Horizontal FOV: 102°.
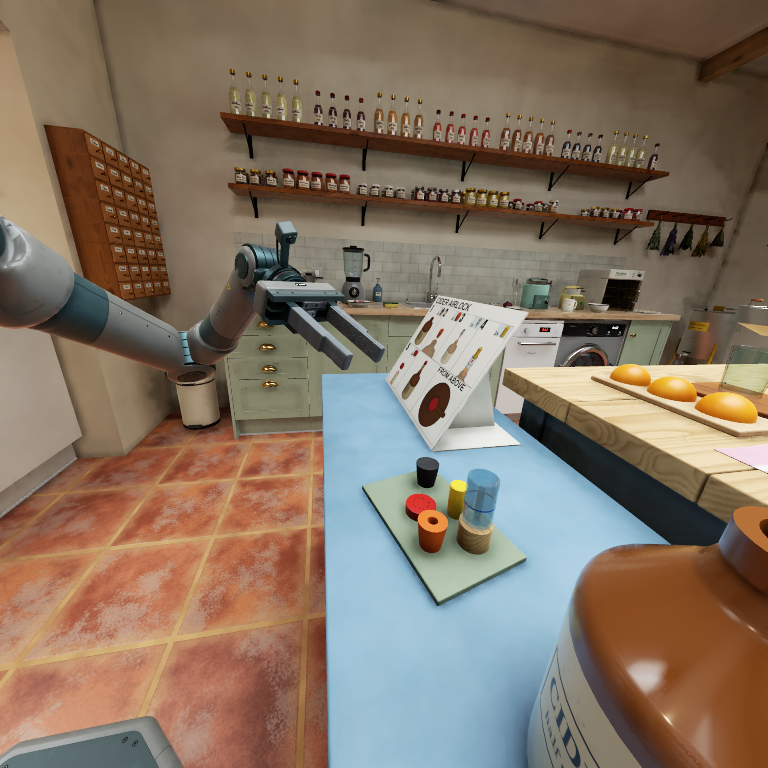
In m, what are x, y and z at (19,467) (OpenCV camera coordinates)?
(-1.691, 0.387, 1.439)

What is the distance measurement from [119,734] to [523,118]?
3.55m

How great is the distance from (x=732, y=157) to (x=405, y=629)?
4.53 metres

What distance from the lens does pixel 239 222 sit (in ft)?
7.25

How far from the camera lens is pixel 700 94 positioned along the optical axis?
8.265 feet

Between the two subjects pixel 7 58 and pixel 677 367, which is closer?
pixel 677 367

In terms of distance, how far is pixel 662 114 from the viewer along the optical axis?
2515 mm

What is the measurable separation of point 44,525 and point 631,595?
83.12 inches

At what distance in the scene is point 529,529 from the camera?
16.46 inches

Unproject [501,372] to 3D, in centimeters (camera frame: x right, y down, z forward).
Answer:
(89.0, -8.7, 234.8)

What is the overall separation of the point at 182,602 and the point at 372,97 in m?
2.98

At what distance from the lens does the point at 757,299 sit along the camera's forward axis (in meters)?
2.58

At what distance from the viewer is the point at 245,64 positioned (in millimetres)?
1938

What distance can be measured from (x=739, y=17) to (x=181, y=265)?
4.09 metres

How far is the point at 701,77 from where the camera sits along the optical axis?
2450mm

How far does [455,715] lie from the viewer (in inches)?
9.34

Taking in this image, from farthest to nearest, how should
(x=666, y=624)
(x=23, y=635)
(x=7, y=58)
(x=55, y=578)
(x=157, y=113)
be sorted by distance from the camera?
(x=157, y=113) > (x=7, y=58) > (x=55, y=578) > (x=23, y=635) > (x=666, y=624)

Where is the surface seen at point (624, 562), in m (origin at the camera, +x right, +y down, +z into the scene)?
(0.136, 0.101, 0.176)

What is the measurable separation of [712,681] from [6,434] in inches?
87.07

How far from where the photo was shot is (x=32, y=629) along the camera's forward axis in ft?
3.25

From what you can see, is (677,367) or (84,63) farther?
(84,63)

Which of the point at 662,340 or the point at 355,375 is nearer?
the point at 355,375

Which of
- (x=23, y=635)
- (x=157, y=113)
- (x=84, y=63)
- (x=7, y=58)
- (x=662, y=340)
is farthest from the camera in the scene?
(x=662, y=340)
